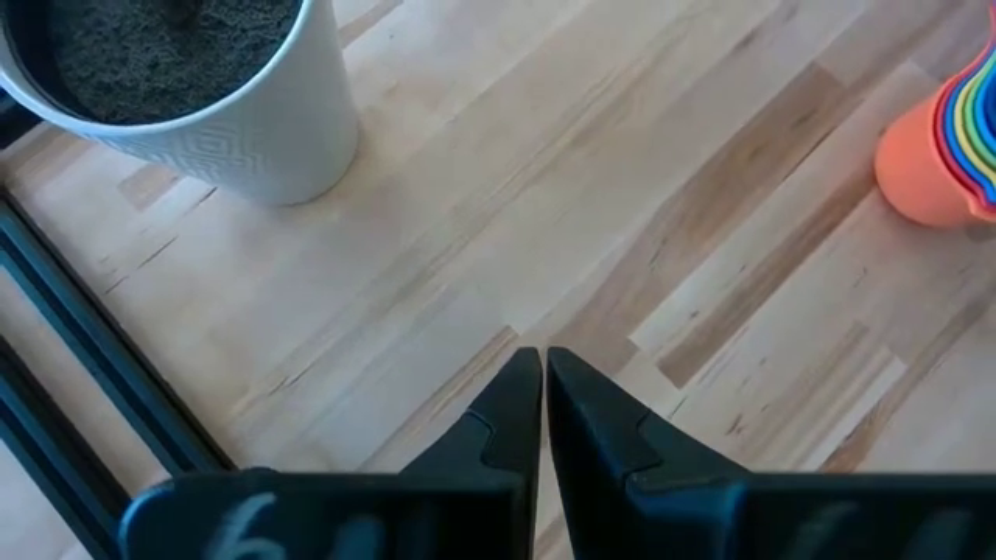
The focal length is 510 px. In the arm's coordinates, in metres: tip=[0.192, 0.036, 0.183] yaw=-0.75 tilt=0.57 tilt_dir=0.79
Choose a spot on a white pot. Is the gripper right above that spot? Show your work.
White pot: pixel (268, 142)
Spot straight below the gripper: (512, 387)
Gap right in the picture ≈ -0.112 m
Gap up in the picture ≈ 0.104 m
Picture right, in the arm's axes = (cos(yaw), sin(yaw)) = (cos(-0.75), sin(-0.75)) = (0.732, -0.682)
Picture up, in the arm's axes = (-sin(yaw), cos(yaw)) = (0.682, 0.732)
Move = gap right · picture right + gap up · picture up = -0.112 · (0.732, -0.682) + 0.104 · (0.682, 0.732) = (-0.011, 0.153) m
Goal = tip + move = (0.192, 0.036) + (-0.011, 0.153) = (0.181, 0.189) m
Distance to move = √((-0.011)² + 0.153²) = 0.153 m
Lined up (within 0.02 m)? 0.153 ≥ 0.02, so no
